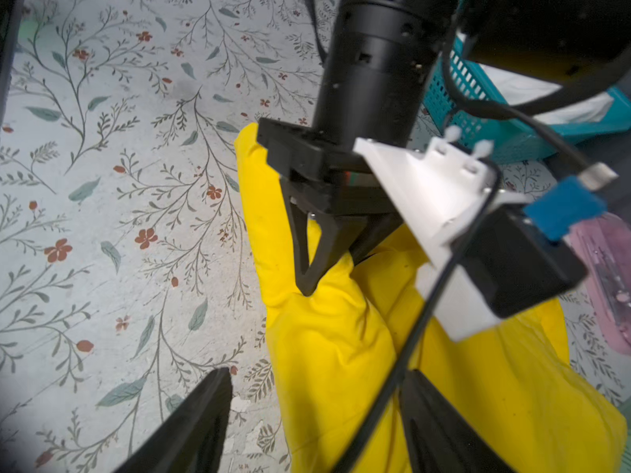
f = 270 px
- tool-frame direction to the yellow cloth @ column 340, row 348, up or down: down
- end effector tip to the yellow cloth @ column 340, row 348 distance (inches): 2.2
